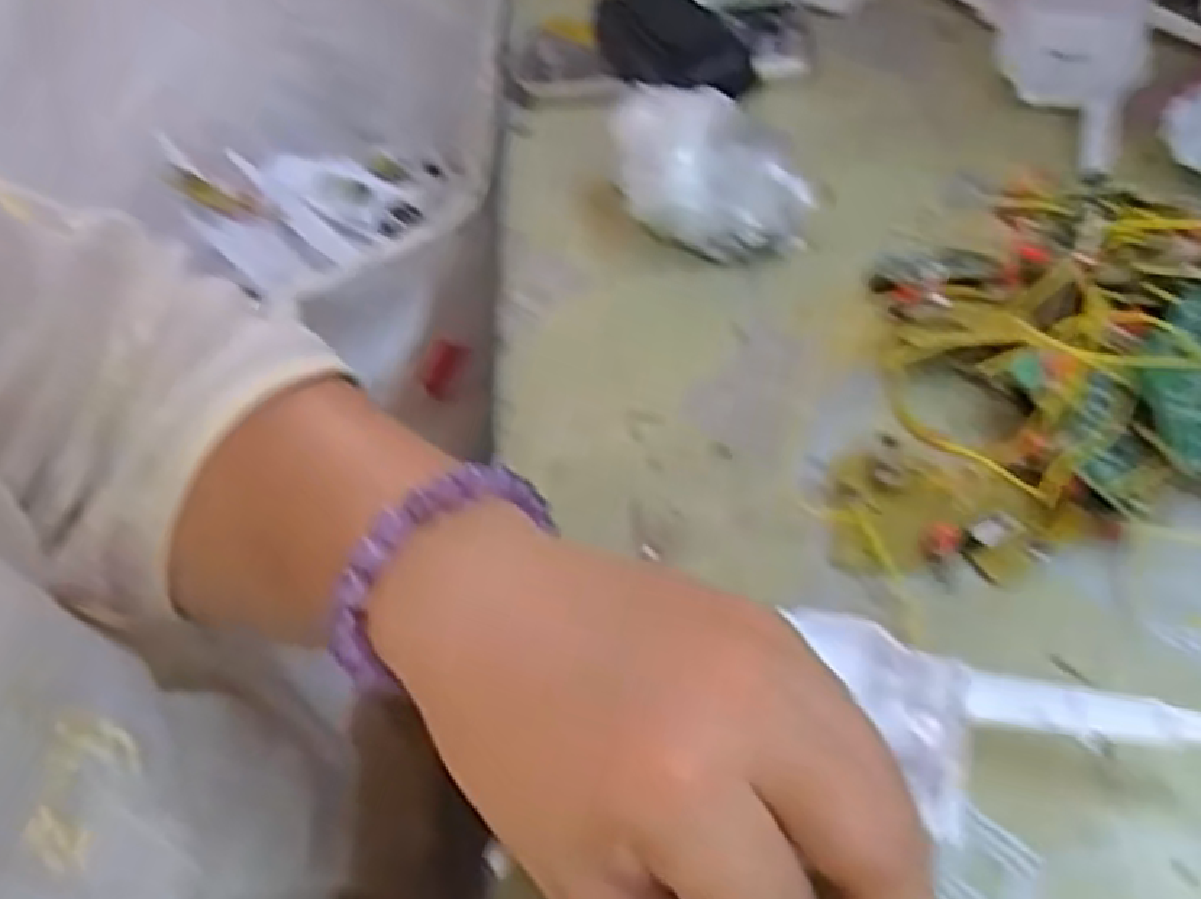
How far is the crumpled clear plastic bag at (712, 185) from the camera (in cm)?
41.6
